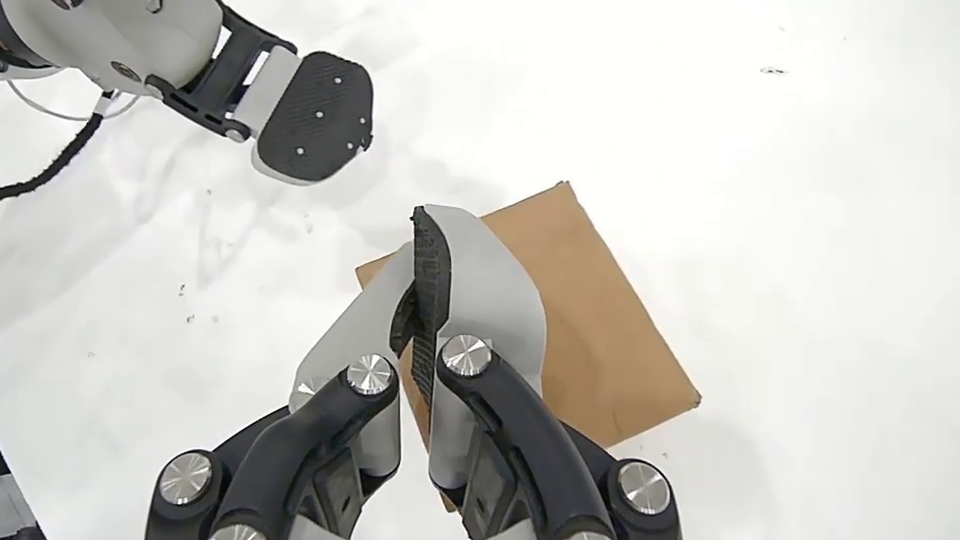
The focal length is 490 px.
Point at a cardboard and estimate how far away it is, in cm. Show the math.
Pixel: (612, 376)
Edges: (505, 208), (642, 430)
Size in pixels = √((642 − 505)² + (430 − 208)²) = 261 px
Real size ≈ 8.0 cm
Distance from the camera = focal length × real size ÷ size in pixels = 490 × 8.0 ÷ 261 = 15.0 cm
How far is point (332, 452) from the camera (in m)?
0.075
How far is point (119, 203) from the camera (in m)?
0.340
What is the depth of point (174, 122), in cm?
34.9
